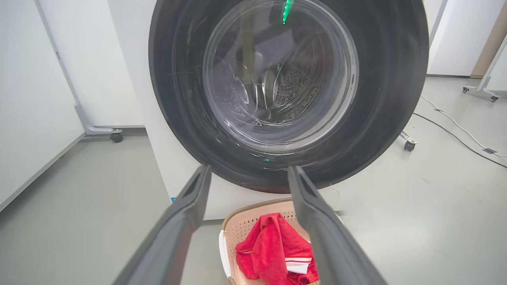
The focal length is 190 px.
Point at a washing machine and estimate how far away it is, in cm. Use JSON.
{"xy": [279, 81], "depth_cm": 44.4}
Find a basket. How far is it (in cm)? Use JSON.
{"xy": [238, 224], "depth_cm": 51.2}
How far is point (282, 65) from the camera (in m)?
0.423
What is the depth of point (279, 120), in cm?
48.9
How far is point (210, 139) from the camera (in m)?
0.439
